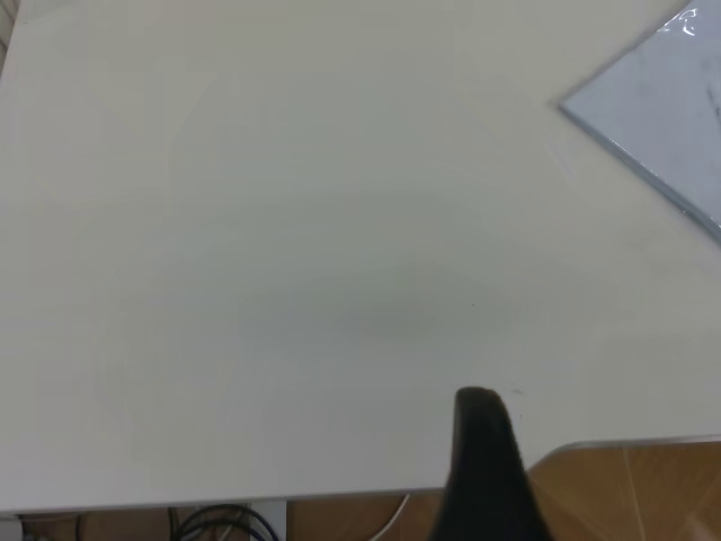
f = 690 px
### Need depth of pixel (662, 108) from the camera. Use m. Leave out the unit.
0.566

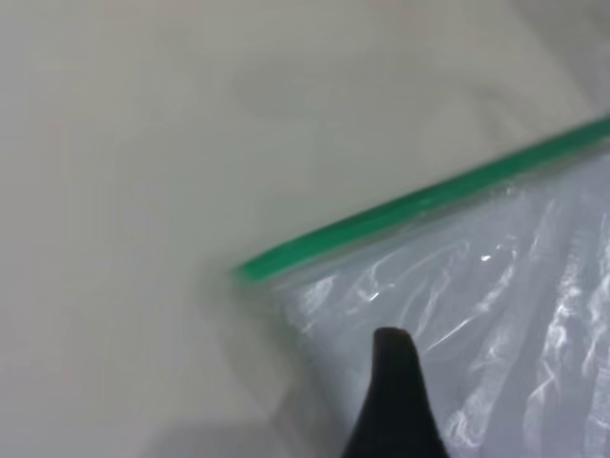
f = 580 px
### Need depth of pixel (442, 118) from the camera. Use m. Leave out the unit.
0.287

